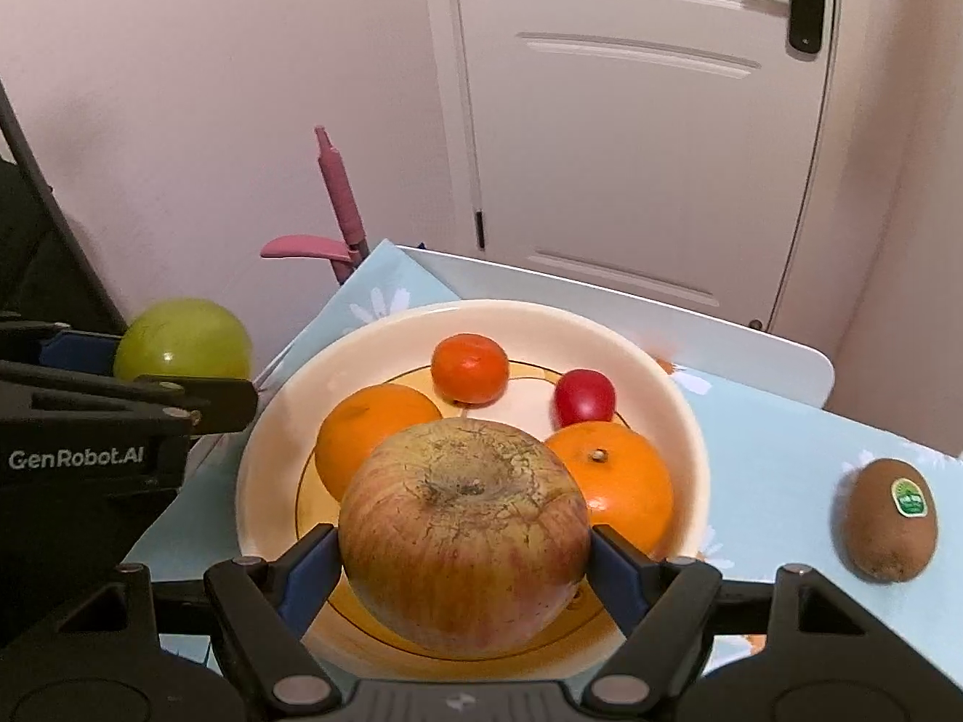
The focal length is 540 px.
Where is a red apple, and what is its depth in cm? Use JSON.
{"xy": [464, 536], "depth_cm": 11.4}
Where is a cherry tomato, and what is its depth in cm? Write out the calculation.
Position in the image: (584, 396)
Endpoints: (552, 400), (615, 392)
Size in pixels = √((615 − 552)² + (400 − 392)²) = 64 px
Actual size ≈ 3.0 cm
Depth = focal length × actual size ÷ size in pixels = 540 × 3.0 ÷ 64 = 25.3 cm
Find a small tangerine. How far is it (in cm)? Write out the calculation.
Position in the image: (470, 367)
Endpoints: (430, 370), (509, 370)
Size in pixels = 509 − 430 = 79 px
Actual size ≈ 3.9 cm
Depth = focal length × actual size ÷ size in pixels = 540 × 3.9 ÷ 79 = 26.7 cm
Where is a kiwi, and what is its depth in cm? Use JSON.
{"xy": [886, 521], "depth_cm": 17.7}
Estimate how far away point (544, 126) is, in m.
1.084
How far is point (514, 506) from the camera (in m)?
0.119
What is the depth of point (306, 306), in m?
0.974
